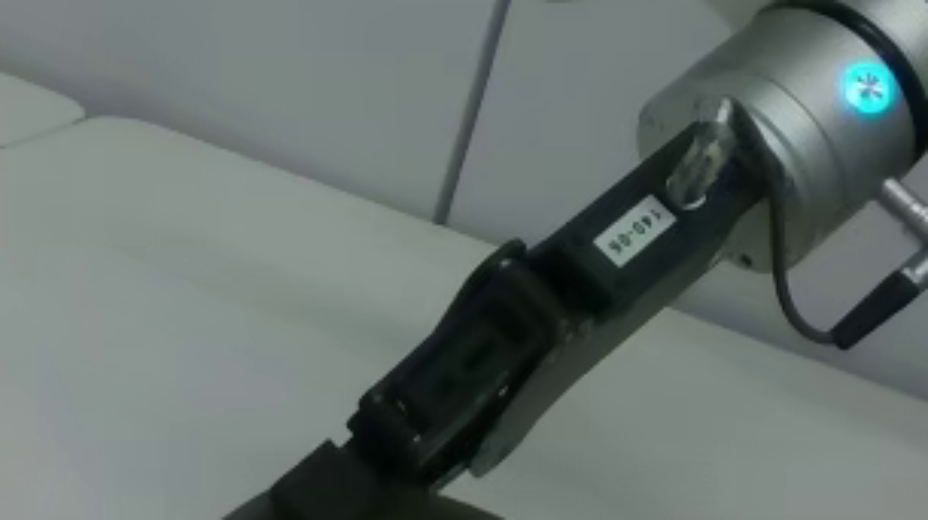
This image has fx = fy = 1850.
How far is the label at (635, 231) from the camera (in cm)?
48.7
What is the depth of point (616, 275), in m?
0.461
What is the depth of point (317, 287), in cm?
73.7
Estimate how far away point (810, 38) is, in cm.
48.6
